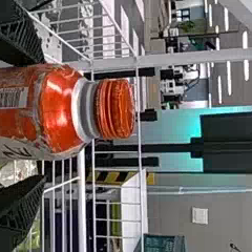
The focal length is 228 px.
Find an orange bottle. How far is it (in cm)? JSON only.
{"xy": [15, 112], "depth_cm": 12.5}
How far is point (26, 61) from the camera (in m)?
0.16
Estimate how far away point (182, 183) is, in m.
1.93
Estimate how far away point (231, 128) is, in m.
1.21
